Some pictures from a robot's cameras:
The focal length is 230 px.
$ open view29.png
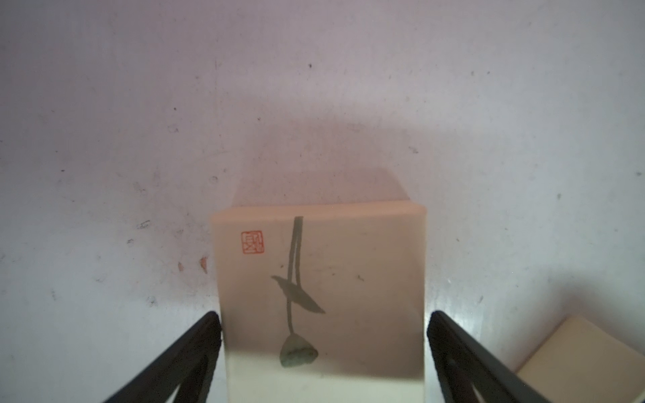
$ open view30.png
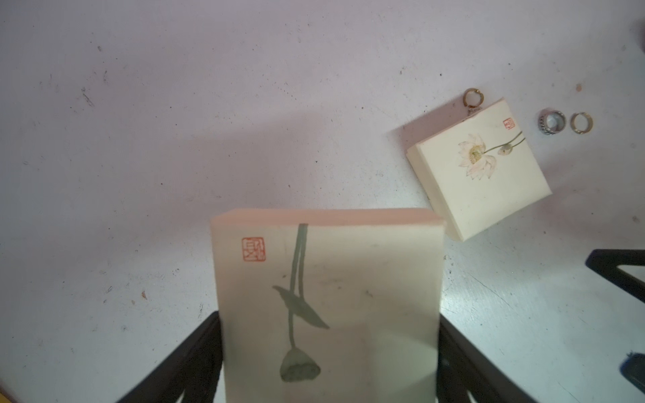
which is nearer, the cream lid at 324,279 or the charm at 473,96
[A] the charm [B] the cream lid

B

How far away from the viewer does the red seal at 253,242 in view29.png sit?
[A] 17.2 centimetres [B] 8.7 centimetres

B

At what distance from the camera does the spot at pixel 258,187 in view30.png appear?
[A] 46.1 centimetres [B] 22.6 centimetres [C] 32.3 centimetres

B

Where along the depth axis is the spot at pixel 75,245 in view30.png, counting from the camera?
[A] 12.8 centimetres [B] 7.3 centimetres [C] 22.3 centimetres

C

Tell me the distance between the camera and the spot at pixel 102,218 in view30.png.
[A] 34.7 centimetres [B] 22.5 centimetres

B

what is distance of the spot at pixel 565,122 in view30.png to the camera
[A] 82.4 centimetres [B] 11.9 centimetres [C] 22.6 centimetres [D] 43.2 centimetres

C

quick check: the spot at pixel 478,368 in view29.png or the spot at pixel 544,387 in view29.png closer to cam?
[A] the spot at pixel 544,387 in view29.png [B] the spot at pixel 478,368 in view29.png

B

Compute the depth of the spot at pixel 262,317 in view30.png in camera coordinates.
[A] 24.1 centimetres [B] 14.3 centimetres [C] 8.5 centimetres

C

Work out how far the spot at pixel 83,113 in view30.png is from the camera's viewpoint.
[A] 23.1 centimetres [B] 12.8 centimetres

A

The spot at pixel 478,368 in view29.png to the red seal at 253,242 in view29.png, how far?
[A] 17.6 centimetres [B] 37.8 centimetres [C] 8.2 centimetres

C

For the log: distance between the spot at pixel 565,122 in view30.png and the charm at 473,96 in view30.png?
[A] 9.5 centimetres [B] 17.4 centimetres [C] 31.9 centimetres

A

